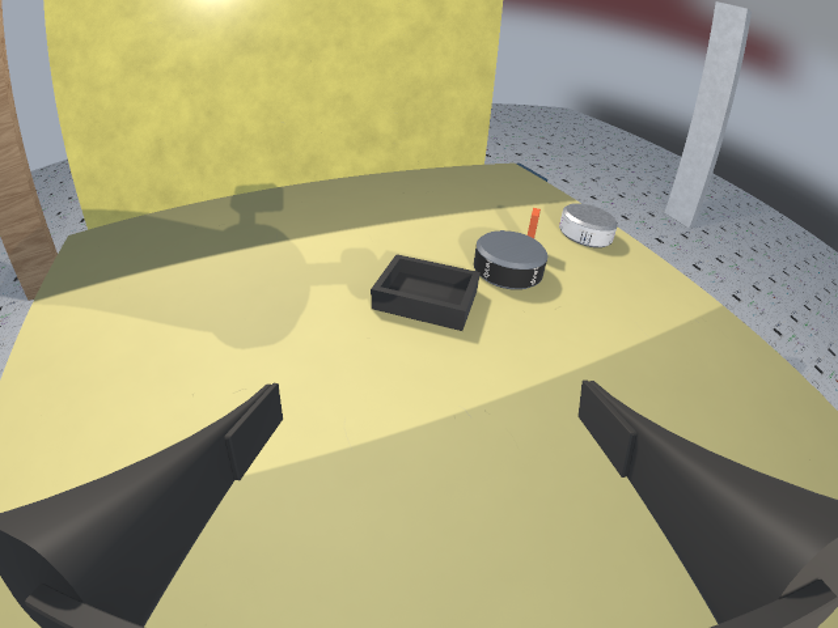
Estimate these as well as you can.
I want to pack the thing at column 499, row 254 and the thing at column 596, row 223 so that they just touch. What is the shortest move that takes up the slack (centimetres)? 10
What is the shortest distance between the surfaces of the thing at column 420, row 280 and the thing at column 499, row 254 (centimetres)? 2
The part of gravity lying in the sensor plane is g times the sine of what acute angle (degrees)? 52
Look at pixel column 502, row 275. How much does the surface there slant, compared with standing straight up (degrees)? 0
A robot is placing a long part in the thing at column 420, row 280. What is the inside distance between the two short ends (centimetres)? 8
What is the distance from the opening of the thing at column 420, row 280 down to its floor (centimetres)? 2
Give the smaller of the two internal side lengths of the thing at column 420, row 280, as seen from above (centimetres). 6
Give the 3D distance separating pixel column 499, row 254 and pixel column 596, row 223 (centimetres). 20
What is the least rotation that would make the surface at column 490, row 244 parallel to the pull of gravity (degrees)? 89
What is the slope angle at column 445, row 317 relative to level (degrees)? 90
